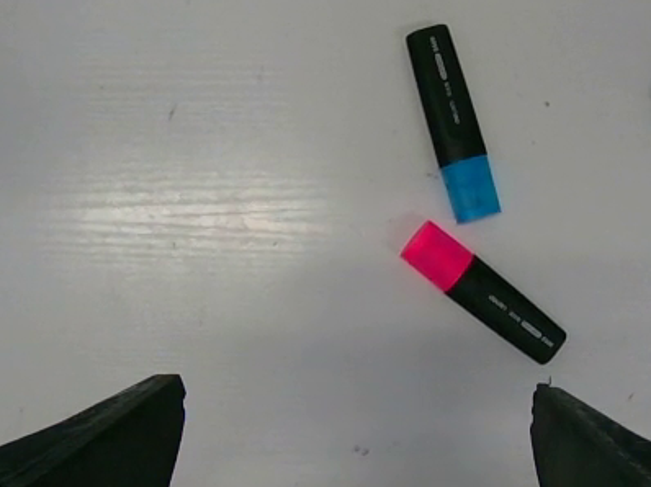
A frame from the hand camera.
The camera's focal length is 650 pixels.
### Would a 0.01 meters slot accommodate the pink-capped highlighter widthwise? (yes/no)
No.

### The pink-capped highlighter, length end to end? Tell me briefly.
It measures roughly 0.104 meters.

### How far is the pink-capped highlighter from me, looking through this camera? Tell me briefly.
The pink-capped highlighter sits about 0.348 meters away.

